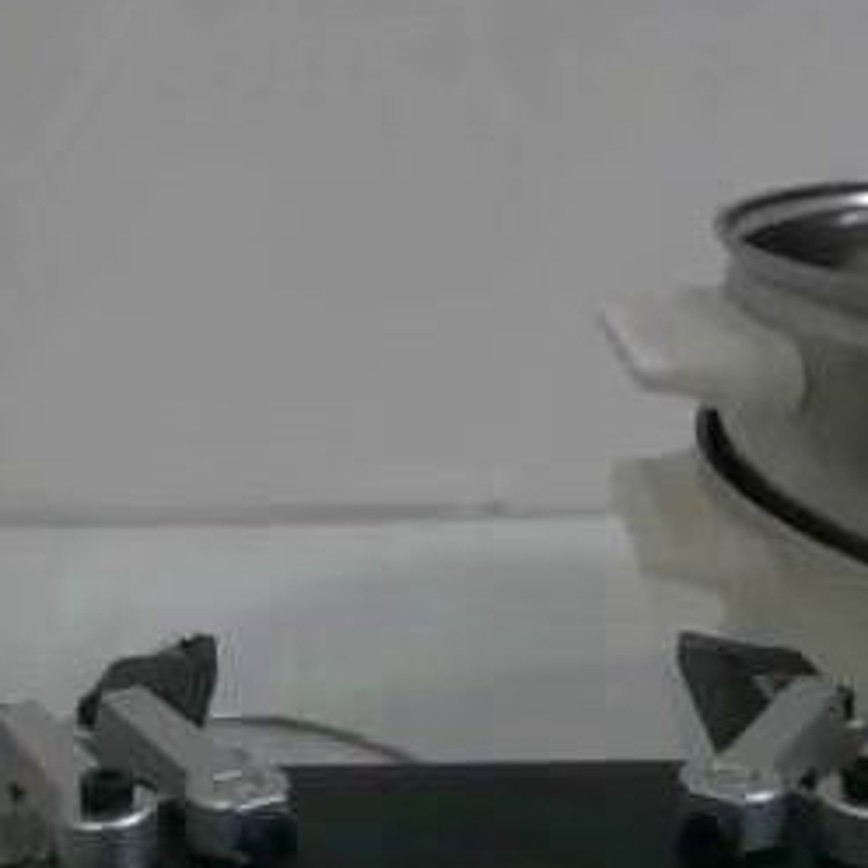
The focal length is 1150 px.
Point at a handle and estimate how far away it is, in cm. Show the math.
Pixel: (698, 348)
Endpoints: (611, 337), (799, 355)
Size in the image = √((799 - 611)² + (355 - 337)²) = 189 px
Real size ≈ 5.6 cm
Distance = focal length · real size / size in the image = 1150 · 5.6 / 189 = 34.1 cm
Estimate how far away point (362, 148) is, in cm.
64.7
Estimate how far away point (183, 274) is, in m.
0.670
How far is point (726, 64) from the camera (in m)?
0.630
